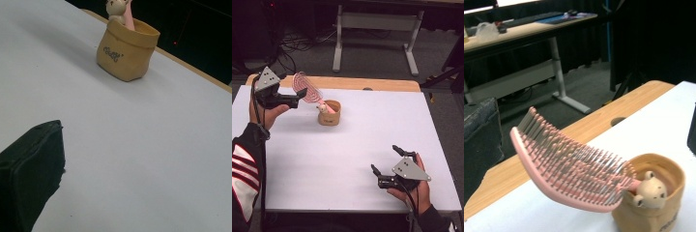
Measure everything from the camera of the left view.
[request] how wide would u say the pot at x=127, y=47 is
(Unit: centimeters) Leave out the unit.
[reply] 7.8
